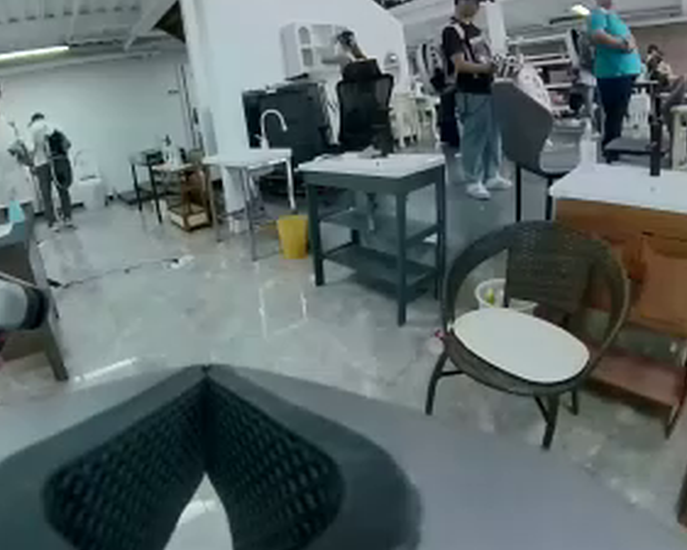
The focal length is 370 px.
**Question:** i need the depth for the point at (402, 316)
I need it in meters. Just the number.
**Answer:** 2.044

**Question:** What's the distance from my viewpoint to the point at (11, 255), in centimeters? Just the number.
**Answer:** 120.3

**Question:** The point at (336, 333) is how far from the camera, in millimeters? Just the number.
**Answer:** 2029

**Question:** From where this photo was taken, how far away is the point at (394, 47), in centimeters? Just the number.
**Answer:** 572.5

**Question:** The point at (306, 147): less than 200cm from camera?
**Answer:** no

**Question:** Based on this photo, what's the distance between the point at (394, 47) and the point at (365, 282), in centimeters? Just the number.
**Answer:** 505.6

